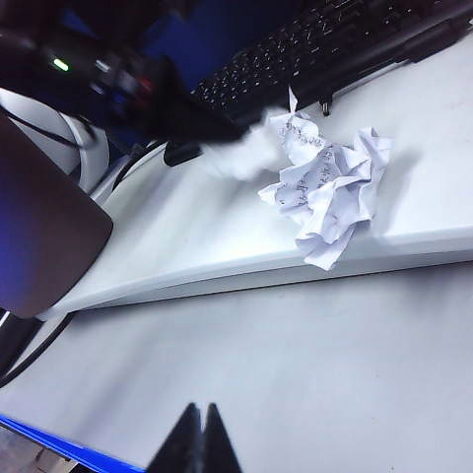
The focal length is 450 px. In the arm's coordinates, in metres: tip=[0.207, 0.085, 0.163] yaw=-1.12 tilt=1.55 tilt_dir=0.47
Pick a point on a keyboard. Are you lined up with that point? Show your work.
Keyboard: pixel (339, 41)
Going straight down, the gripper lands: below the image
Offset right in the image: about 0.072 m
Offset up in the image: about 0.382 m
Image right, in the arm's axes = (cos(yaw), sin(yaw)) = (cos(-1.12), sin(-1.12)) = (0.436, -0.900)
Image up, in the arm's axes = (-sin(yaw), cos(yaw)) = (0.900, 0.436)
Move = offset right * image right + offset up * image up = 0.072 * (0.436, -0.900) + 0.382 * (0.900, 0.436) = (0.375, 0.102) m
Goal = tip + move = (0.207, 0.085) + (0.375, 0.102) = (0.582, 0.187) m
Length of the move = sqrt(0.375^2 + 0.102^2) = 0.389 m
Lined up (within 0.02 m)? 0.389 >= 0.02, so no
